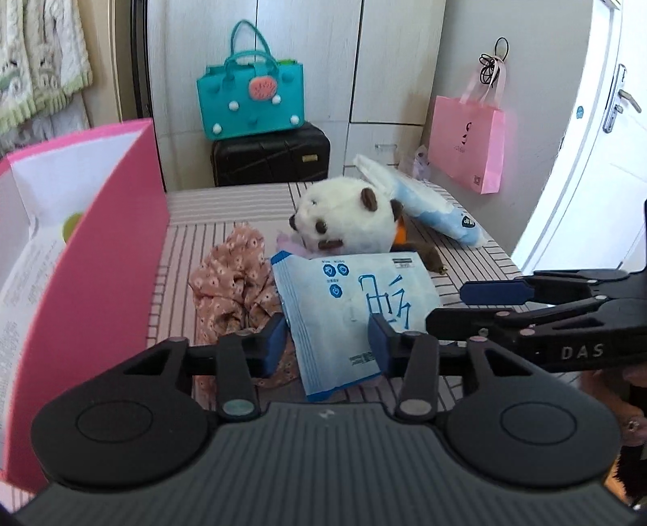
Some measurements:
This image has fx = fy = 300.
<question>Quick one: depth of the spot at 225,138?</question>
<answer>78.9 cm</answer>
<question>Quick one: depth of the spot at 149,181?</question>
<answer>22.3 cm</answer>
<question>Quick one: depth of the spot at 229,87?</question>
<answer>68.3 cm</answer>
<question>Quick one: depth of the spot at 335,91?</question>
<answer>94.7 cm</answer>
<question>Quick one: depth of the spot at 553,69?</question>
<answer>48.2 cm</answer>
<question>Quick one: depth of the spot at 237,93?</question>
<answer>70.3 cm</answer>
